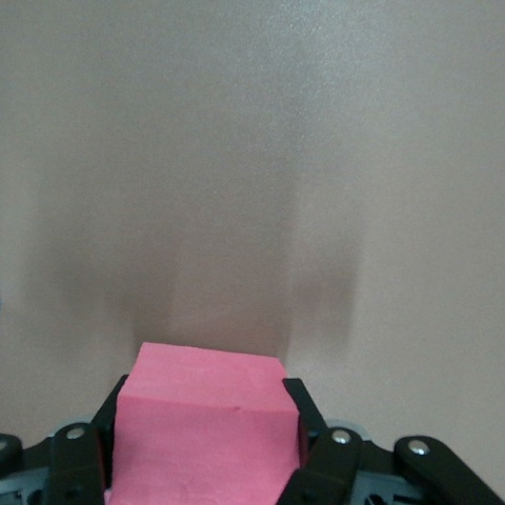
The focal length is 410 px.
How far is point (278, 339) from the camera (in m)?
0.181
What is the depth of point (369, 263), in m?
0.181
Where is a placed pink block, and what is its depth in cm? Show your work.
Location: (207, 418)
Edge pixels: (115, 422), (296, 436)
Span in pixels = √((296 − 115)² + (436 − 422)²) = 182 px
True span ≈ 5.4 cm
Depth = focal length × true span / span in pixels = 410 × 5.4 / 182 = 12.2 cm
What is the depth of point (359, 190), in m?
0.181
